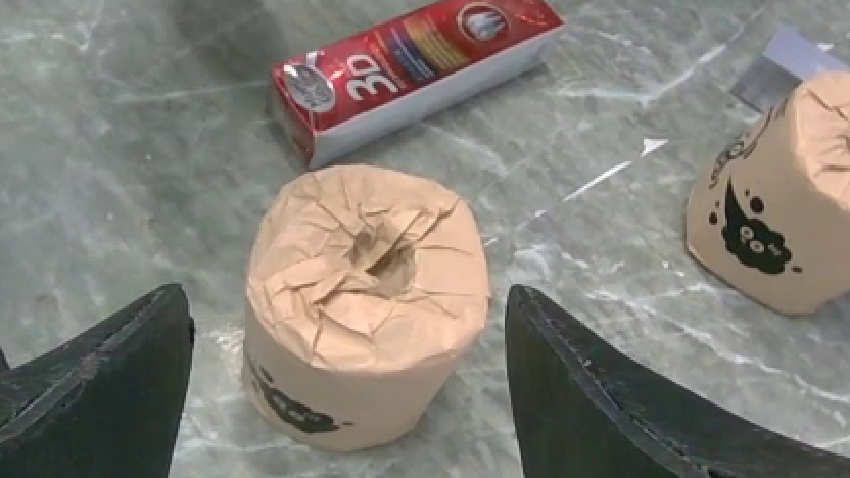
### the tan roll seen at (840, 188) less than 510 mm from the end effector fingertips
Yes.

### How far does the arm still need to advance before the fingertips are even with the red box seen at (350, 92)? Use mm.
281

